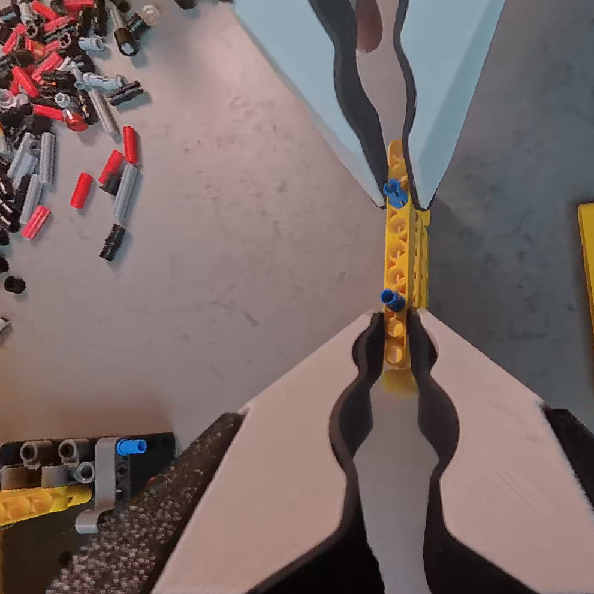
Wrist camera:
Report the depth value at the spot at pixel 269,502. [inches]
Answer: It's roughly 3.0 in from the lens.
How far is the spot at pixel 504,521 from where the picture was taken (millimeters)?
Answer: Its depth is about 64 mm.
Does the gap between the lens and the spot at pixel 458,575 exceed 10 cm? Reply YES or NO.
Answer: NO
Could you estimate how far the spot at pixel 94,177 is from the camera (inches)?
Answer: Roughly 10.1 in.
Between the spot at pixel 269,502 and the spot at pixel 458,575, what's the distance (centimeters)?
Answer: That's roughly 3.1 cm.
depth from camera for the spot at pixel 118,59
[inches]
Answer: The depth is 10.4 in.
